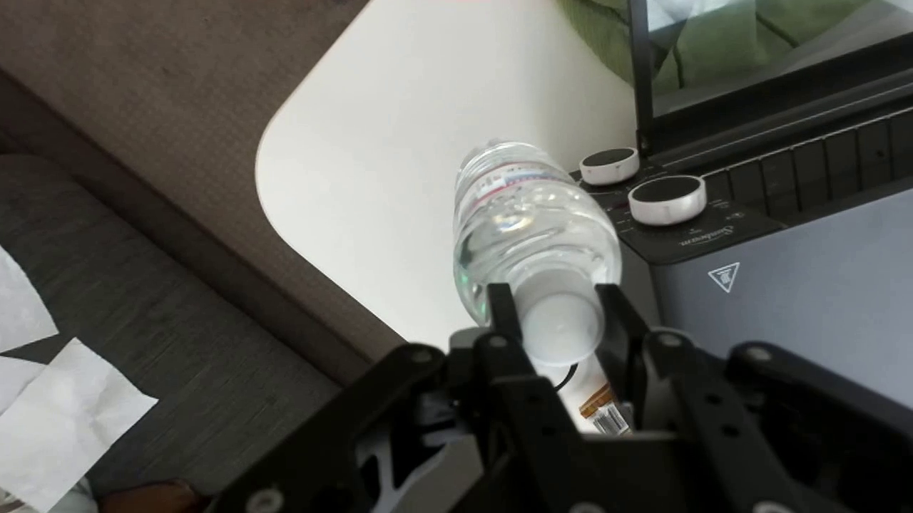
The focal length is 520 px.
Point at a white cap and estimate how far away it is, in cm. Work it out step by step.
Location: (556, 300)
Opposite edges: (550, 269), (569, 364)
Size in pixels = sqrt((569 - 550)**2 + (364 - 269)**2) = 97 px
Actual size ~ 2.9 cm
Distance from the camera = focal length * actual size / size in pixels = 520 * 2.9 / 97 = 15.5 cm
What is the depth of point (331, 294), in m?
1.26
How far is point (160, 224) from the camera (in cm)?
100.9
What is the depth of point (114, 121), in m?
1.11
